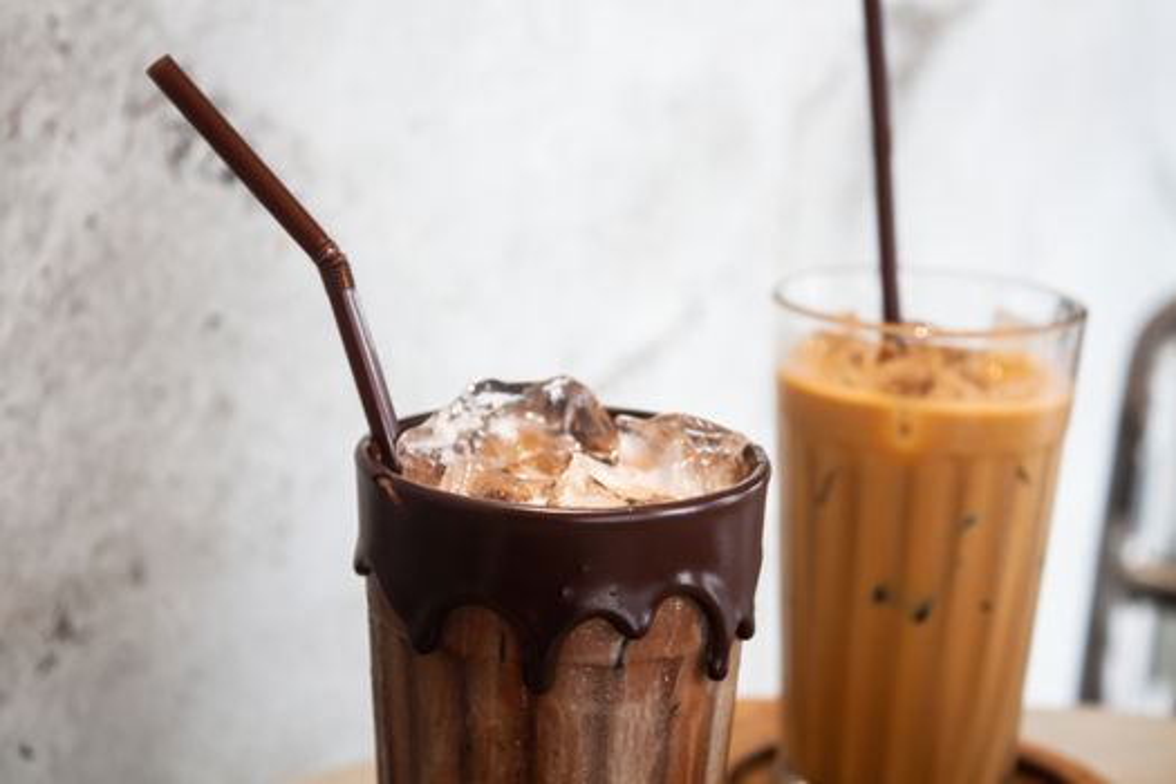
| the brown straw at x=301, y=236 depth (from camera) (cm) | 48 |
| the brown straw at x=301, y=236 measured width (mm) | 5 |
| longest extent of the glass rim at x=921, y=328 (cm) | 9 |
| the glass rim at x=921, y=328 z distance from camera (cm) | 61 |
